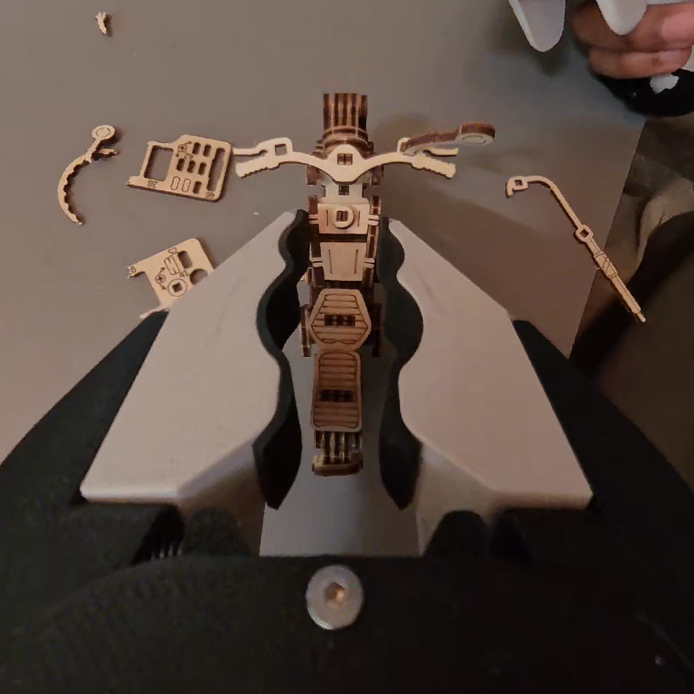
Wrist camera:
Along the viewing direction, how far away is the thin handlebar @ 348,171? around 12.8 cm
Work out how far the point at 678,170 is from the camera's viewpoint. around 113.1 cm
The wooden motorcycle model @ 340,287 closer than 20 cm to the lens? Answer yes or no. yes
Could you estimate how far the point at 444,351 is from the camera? around 8.8 cm
